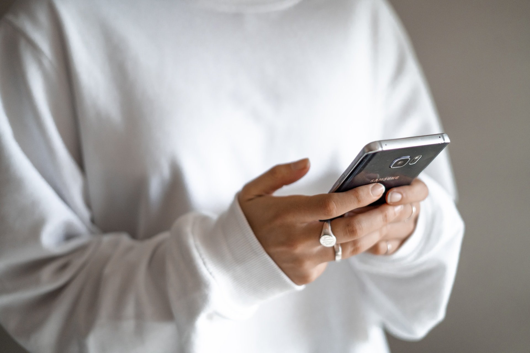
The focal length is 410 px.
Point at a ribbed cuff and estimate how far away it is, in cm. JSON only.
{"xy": [241, 261], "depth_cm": 41.9}
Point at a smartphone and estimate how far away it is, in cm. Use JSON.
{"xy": [391, 163], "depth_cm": 35.5}
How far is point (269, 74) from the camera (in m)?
0.531
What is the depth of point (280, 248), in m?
0.407
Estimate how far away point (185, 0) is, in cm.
51.2
